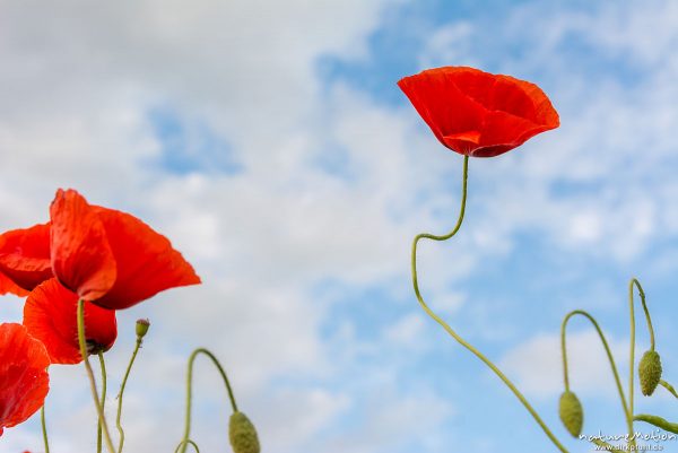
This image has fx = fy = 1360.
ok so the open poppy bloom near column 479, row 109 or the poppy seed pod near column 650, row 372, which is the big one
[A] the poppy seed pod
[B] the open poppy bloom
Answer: [B]
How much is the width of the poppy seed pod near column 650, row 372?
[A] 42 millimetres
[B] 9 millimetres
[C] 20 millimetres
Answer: [B]
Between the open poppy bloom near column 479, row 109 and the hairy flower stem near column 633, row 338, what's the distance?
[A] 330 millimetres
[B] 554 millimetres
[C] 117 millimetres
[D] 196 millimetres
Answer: [C]
